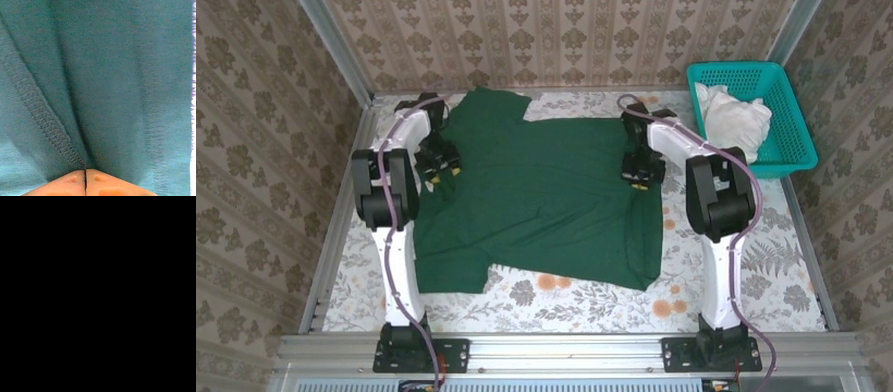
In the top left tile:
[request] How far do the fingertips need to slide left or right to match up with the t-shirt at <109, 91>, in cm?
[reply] 1.0 centimeters to the right
